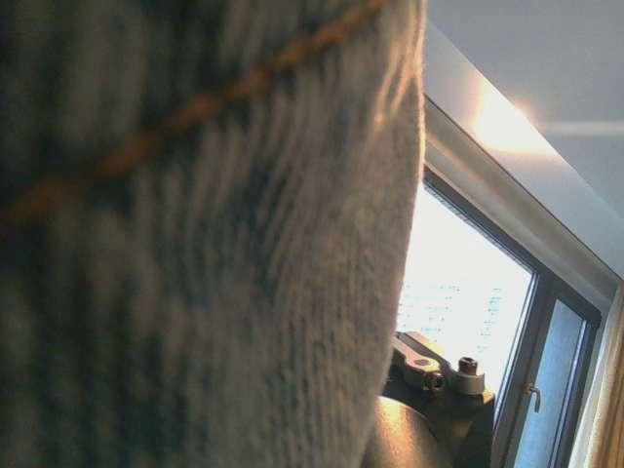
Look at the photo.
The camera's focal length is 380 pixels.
What distance is the spot at 573,348 from the camera at? 2.09 m
Quick check: how far is the spot at 468,235 from the spot at 573,348? 0.91 m
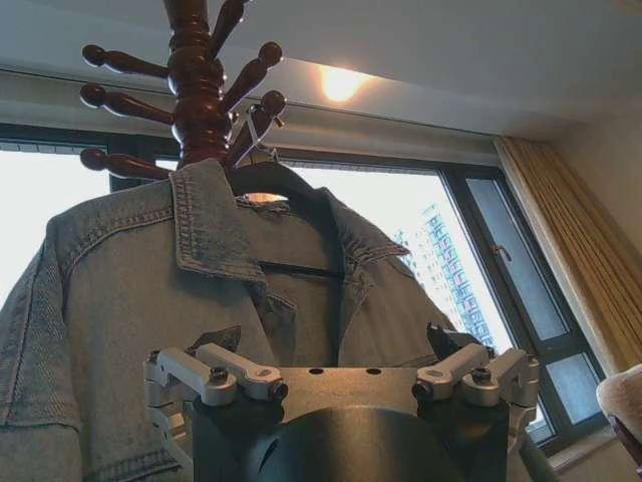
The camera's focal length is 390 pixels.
What distance is the spot at 512,328 from the camera at? 2.13 m
Quick check: how far is the spot at 427,211 from the spot at 58,179? 1.89 m
